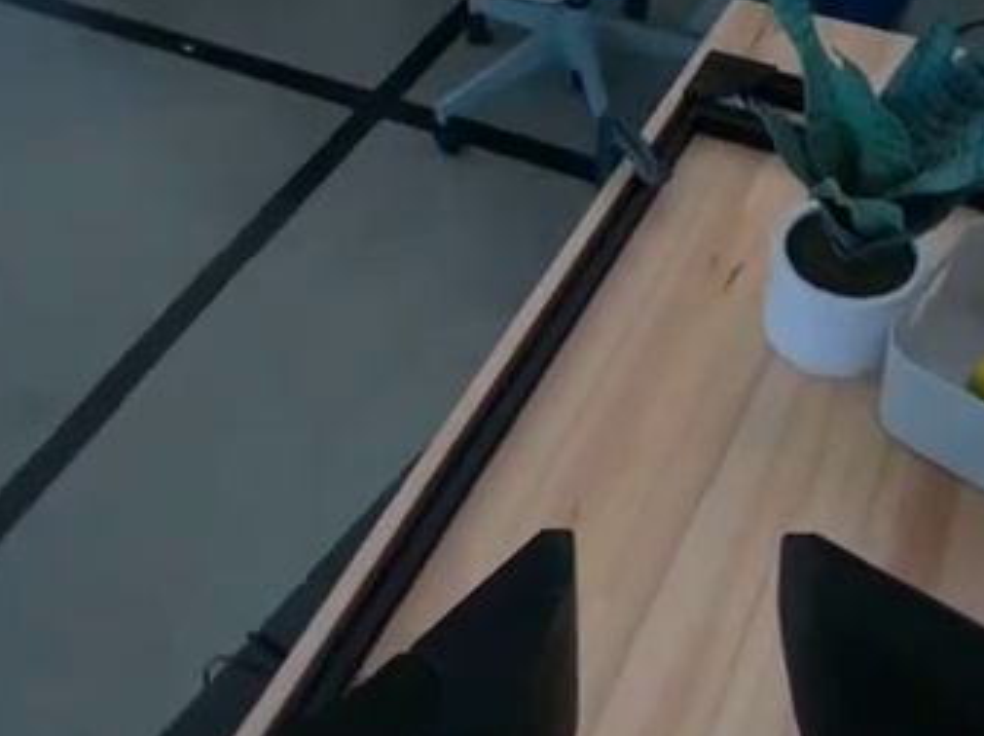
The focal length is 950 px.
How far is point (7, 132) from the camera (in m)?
2.240
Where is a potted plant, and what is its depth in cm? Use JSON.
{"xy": [889, 150], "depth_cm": 49.6}
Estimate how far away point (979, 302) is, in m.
0.632
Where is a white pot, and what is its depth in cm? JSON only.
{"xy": [824, 325], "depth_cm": 59.6}
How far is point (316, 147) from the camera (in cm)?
217.0
